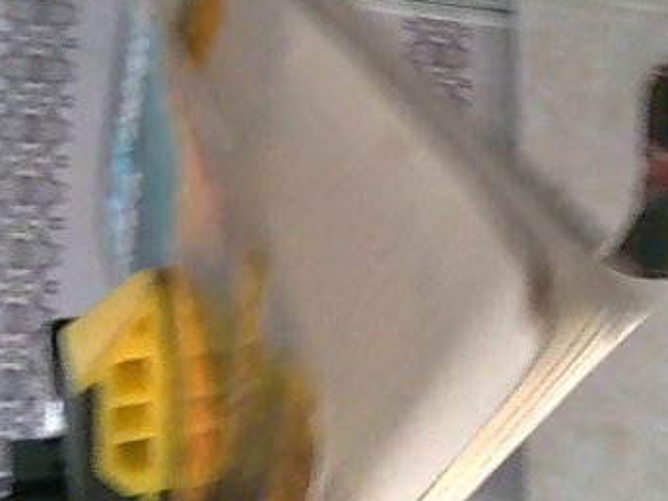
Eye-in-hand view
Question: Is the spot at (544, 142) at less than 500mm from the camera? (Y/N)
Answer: N

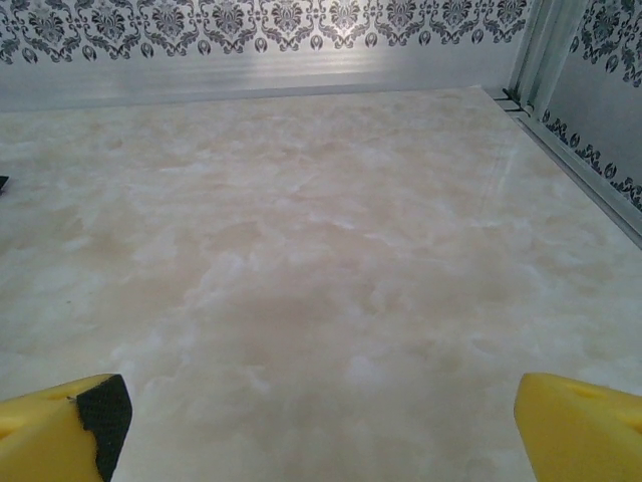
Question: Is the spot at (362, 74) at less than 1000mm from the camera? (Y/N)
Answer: Y

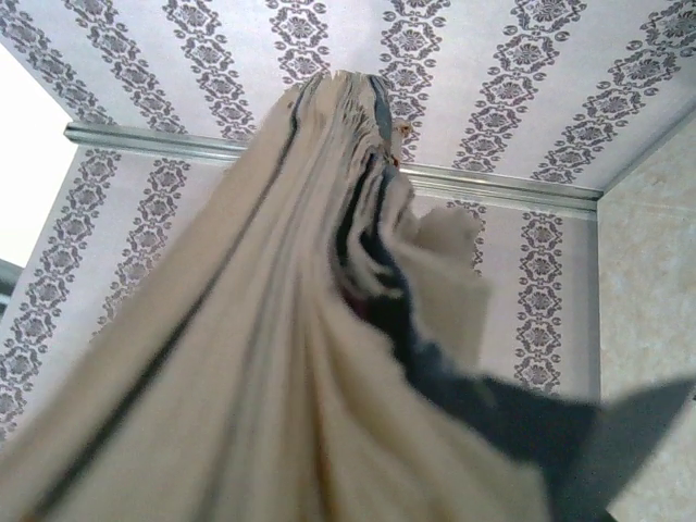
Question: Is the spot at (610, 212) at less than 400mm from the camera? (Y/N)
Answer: N

